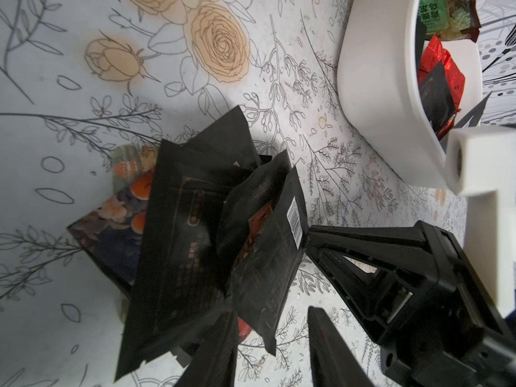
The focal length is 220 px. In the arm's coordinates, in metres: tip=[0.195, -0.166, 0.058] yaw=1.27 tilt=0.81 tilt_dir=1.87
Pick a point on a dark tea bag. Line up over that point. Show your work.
Dark tea bag: at (262, 274)
Spot straight below the gripper: (251, 305)
Error right in the picture ≈ 0.010 m
Error up in the picture ≈ 0.011 m
Picture right, in the arm's axes = (cos(yaw), sin(yaw)) = (cos(1.27), sin(1.27)) = (0.296, 0.955)
Picture up, in the arm's axes = (-sin(yaw), cos(yaw)) = (-0.955, 0.296)
Move = error right * picture right + error up * picture up = 0.010 * (0.296, 0.955) + 0.011 * (-0.955, 0.296) = (-0.008, 0.013) m
New position = tip + move = (0.195, -0.166) + (-0.008, 0.013) = (0.187, -0.153) m
Distance to move = sqrt((-0.008)^2 + 0.013^2) = 0.015 m
Already lined up (within 0.02 m)? 0.015 < 0.02, so yes
